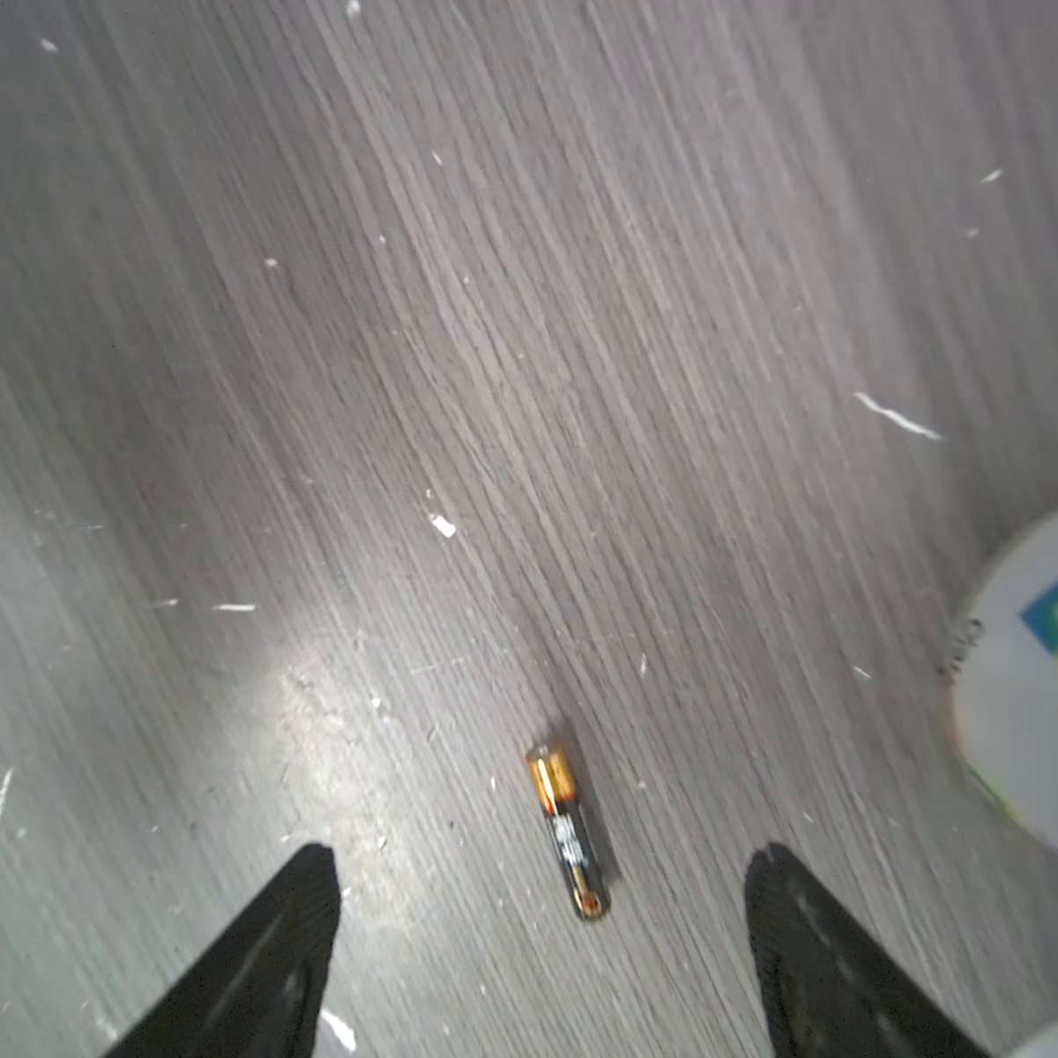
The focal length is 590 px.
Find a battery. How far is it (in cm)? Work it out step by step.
Location: (546, 762)
Edge pixels: (541, 742), (597, 918)
Size in the image = √((597 − 541)² + (918 − 742)²) = 185 px
Actual size ≈ 4.5 cm
Depth = focal length × actual size ÷ size in the image = 590 × 4.5 ÷ 185 = 14.4 cm
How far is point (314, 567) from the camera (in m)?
0.153
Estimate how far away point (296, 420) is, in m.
0.149
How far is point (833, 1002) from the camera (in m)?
0.070
